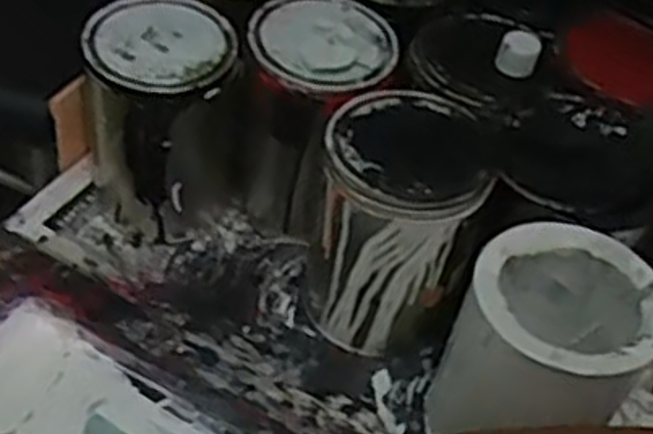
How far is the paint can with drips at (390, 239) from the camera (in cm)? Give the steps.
Endpoints: (415, 90), (377, 357)
Real size ~ 18.4 cm
Size in pixels = sqrt((415 - 377)**2 + (357 - 90)**2) = 270 px
Focal length ~ 940 px
Distance from the camera = focal length * real size / size in pixels = 940 * 18.4 / 270 = 64.1 cm
